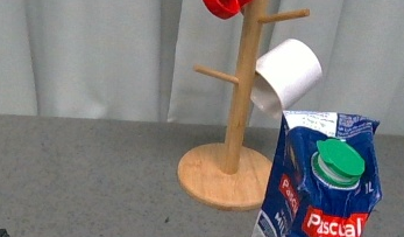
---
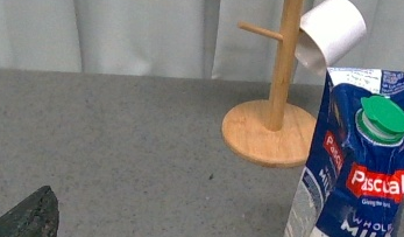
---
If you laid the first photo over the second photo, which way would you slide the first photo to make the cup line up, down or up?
Up
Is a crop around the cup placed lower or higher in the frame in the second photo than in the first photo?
Higher
